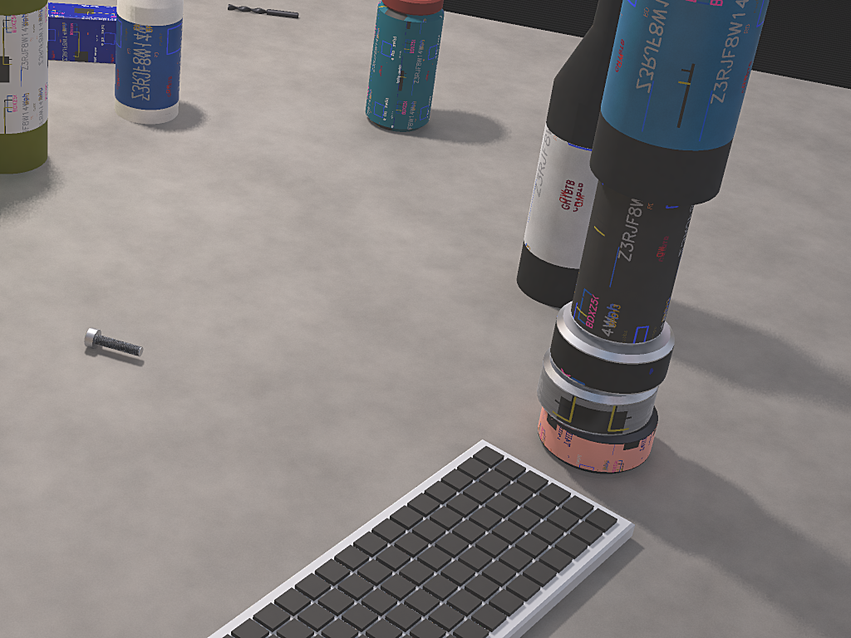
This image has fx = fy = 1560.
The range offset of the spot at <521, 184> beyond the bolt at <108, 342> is 0.328 m.
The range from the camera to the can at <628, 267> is 1.045 m.
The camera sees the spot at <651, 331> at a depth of 1.079 m.
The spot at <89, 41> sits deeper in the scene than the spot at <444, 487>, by 0.526 m.
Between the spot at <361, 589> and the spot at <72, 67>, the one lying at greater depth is the spot at <72, 67>.
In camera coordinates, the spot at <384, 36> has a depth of 1.513 m.
